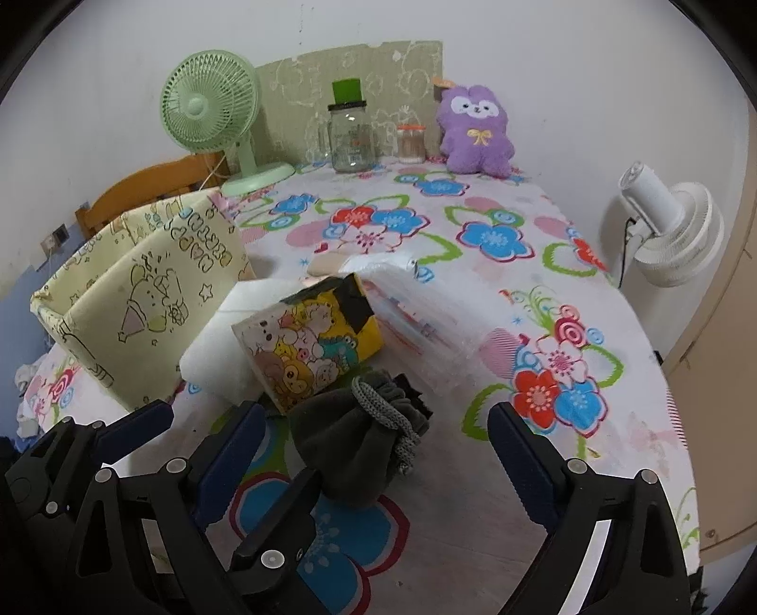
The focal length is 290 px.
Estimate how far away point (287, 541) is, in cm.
7.2
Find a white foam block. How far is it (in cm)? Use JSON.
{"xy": [213, 345], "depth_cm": 16.4}
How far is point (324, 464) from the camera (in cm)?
10.9
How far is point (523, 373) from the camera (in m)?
0.159
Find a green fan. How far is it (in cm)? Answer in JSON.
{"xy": [207, 104], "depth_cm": 33.0}
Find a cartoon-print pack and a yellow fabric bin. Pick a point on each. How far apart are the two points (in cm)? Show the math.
Cartoon-print pack: at (312, 341), depth ~ 14.6 cm
Yellow fabric bin: at (141, 294), depth ~ 13.0 cm
Gap across the image ~ 10.9 cm
Depth gap = 14.6 - 13.0 = 1.6 cm
Distance = sqrt(gap across the image**2 + depth gap**2) = sqrt(10.9**2 + 1.6**2) = 11.0 cm
